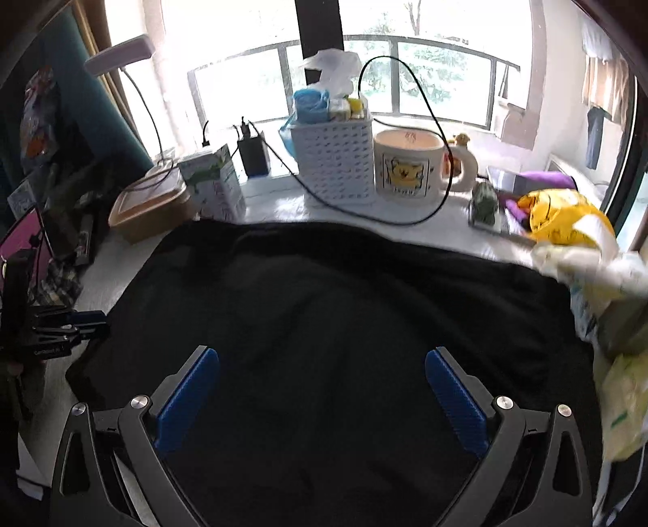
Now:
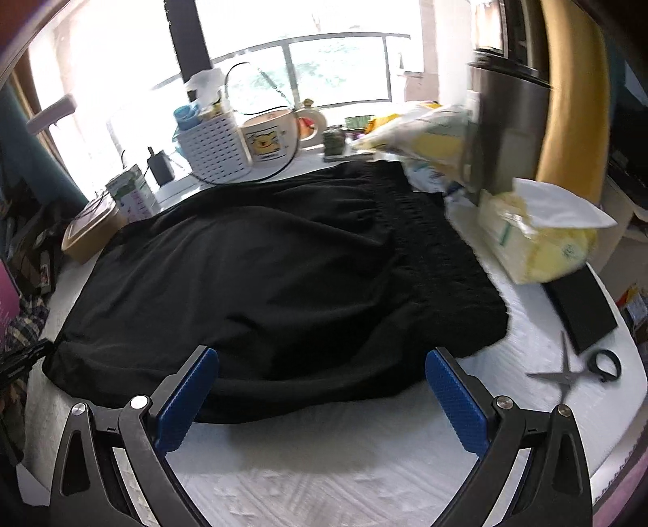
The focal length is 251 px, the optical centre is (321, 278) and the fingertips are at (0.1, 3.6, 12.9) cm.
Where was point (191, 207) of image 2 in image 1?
[300, 241]
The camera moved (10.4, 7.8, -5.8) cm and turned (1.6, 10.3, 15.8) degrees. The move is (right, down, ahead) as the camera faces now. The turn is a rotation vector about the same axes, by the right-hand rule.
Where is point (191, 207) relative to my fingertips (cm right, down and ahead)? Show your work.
In image 1: (300, 241)
Lens distortion: too large to triangulate
Depth ≈ 28.8 cm
Right of the camera ≈ -17.1 cm
Down from the camera ≈ -9.4 cm
From the fingertips = (right, down, depth) - fingertips = (-17.1, -9.4, 28.8) - (0.1, 3.6, 12.9) = (-17.2, -13.0, 15.9) cm
Is that point where the fingertips would close? no
